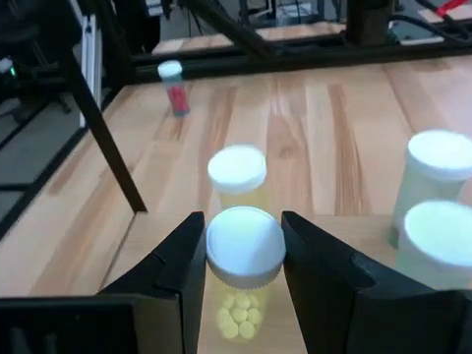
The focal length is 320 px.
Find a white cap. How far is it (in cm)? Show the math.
Location: (245, 232)
Edges: (246, 206), (246, 288)
Span in the image = 288 − 206 = 82 px
Real span ≈ 2.6 cm
Depth = focal length × real span / span in the image = 320 × 2.6 / 82 = 10.1 cm
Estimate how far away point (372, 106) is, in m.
0.35
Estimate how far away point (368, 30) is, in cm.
40.0
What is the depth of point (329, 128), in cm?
33.1
